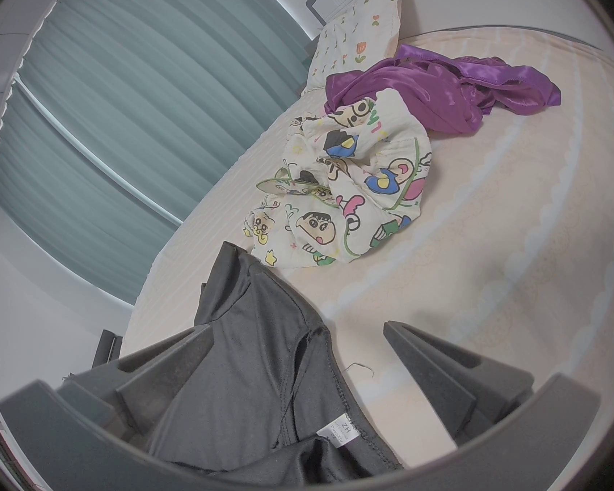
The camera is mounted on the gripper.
### distance from camera to pixel 203,305?
279 millimetres.

### Could you estimate how far pixel 290,193 is from the camera?
264 millimetres.

### How far from the camera would you say pixel 250,297 is?
245 millimetres.

### What distance separates pixel 239,328 from the camera?
226 millimetres.

